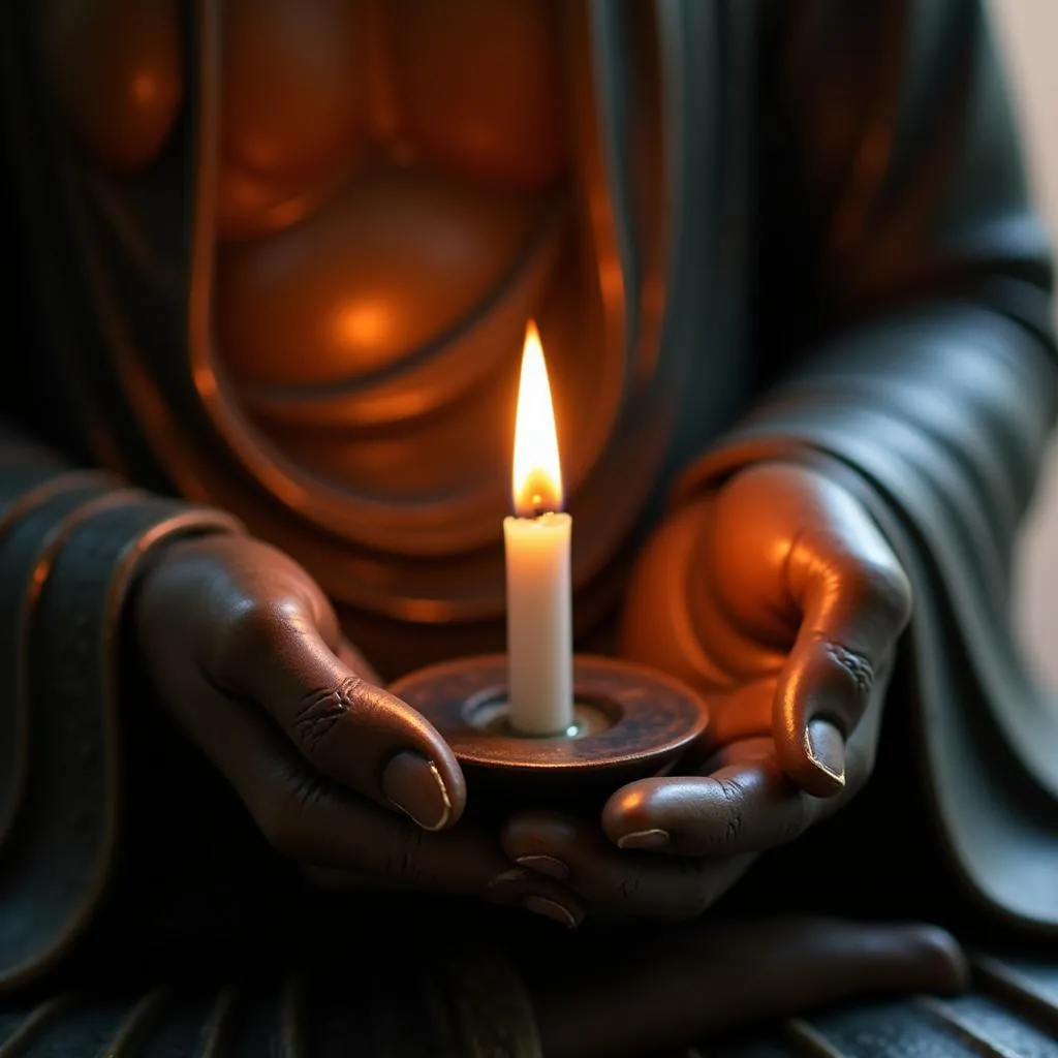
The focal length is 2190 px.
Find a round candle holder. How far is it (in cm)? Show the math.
Position in the image: (574, 756)
Endpoints: (394, 693), (698, 735)
Size in pixels = sqrt((698 - 394)^2 + (735 - 693)^2) = 307 px
Actual size: about 6.9 cm
Distance from the camera = focal length * actual size / size in pixels = 2190 * 6.9 / 307 = 49.2 cm
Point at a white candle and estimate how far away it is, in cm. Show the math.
Position in the image: (538, 563)
Endpoints: (532, 324), (541, 735)
Size in pixels = sqrt((541 - 532)^2 + (735 - 324)^2) = 411 px
Actual size: about 9.3 cm
Distance from the camera = focal length * actual size / size in pixels = 2190 * 9.3 / 411 = 49.6 cm
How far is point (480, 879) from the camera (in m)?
0.48
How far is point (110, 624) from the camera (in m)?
0.54
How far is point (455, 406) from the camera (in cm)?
65.5
